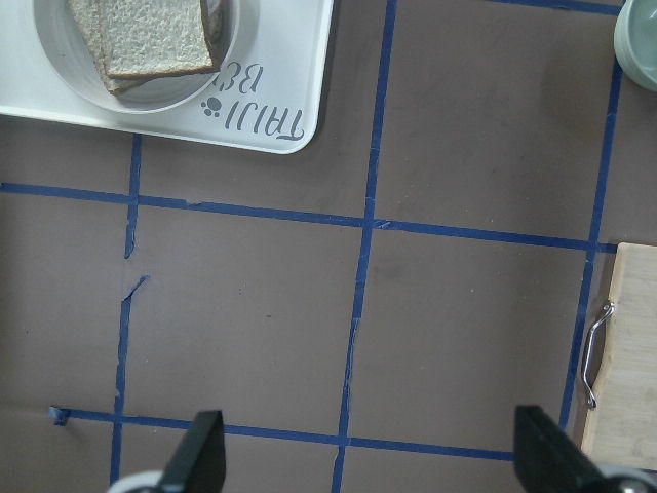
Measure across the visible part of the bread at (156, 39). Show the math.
Real size ≈ 9.5 cm
Edge pixels: (102, 39), (209, 39)
Size in pixels = 209 − 102 = 107 px
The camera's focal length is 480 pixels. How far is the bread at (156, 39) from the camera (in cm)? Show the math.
Depth = focal length × real size ÷ size in pixels = 480 × 9.5 ÷ 107 = 42.6 cm
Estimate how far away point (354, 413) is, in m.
0.51
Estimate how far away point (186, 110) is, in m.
0.48
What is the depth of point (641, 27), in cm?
45.2
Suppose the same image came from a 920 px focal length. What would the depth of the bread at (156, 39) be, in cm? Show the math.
Depth = focal length × real size ÷ size in pixels = 920 × 9.5 ÷ 107 = 81.7 cm
